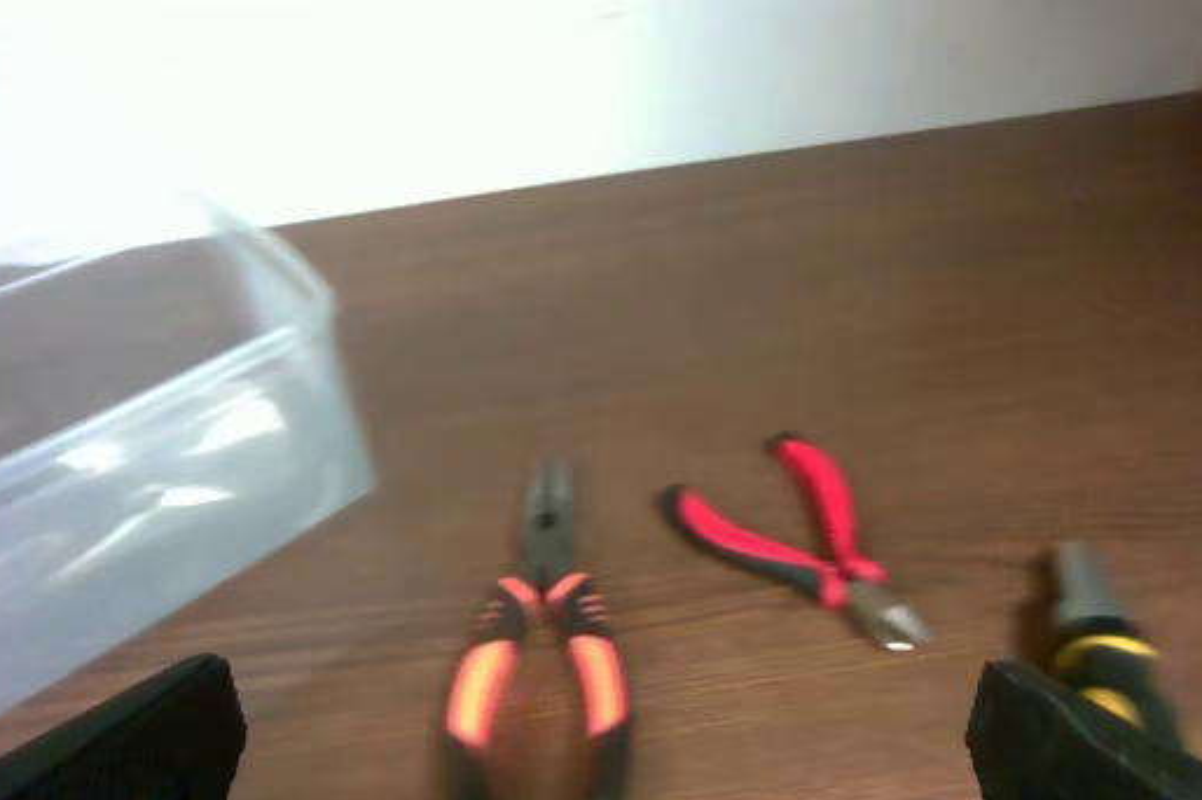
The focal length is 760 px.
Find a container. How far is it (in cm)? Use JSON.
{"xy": [113, 431], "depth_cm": 25.0}
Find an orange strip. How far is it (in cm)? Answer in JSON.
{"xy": [482, 674], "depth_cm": 25.3}
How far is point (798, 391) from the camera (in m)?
0.38
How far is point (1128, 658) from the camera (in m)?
0.22
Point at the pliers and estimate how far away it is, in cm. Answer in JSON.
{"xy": [840, 583], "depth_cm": 27.6}
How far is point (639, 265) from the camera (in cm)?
49.0
